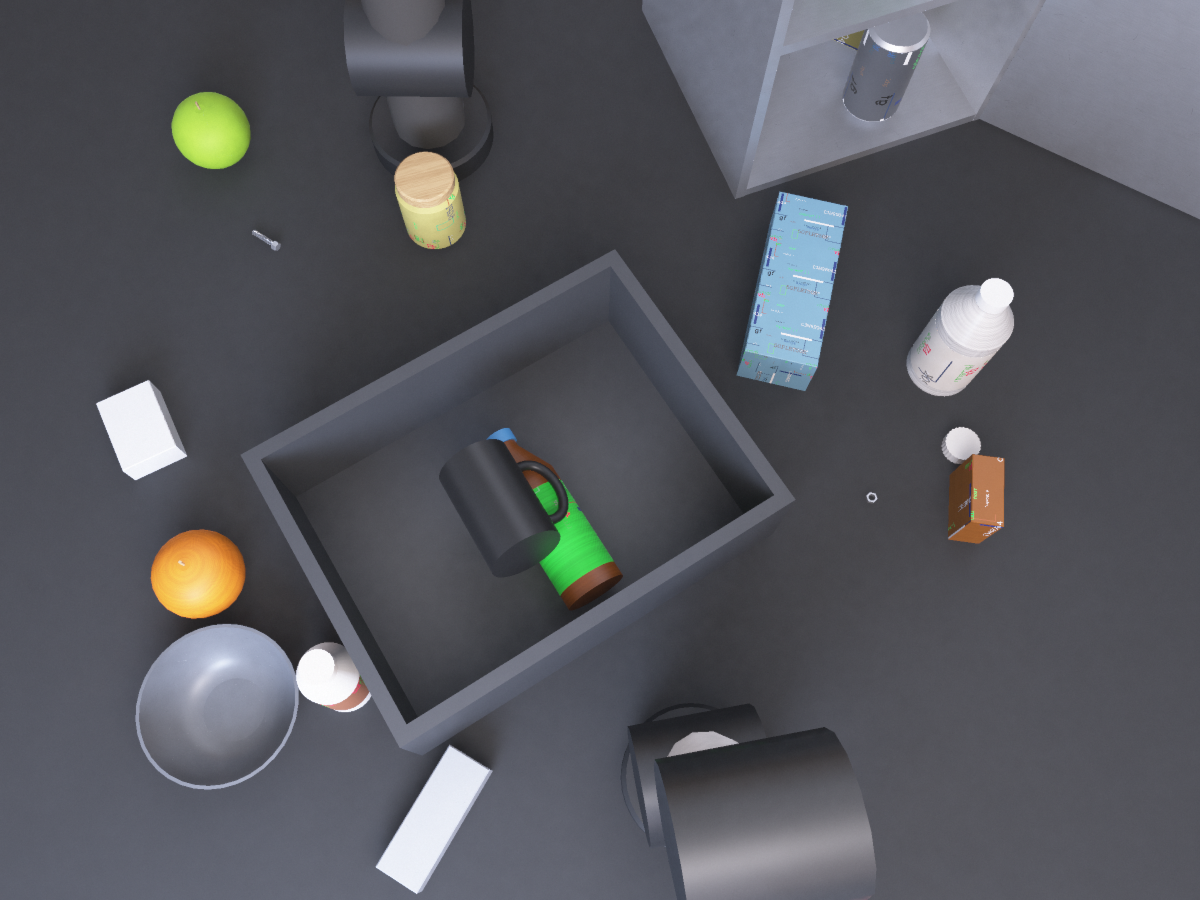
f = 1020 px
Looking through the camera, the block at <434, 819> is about 899 mm away.
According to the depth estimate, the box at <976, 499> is 966 mm from the camera.
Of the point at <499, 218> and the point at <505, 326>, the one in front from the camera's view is the point at <505, 326>.
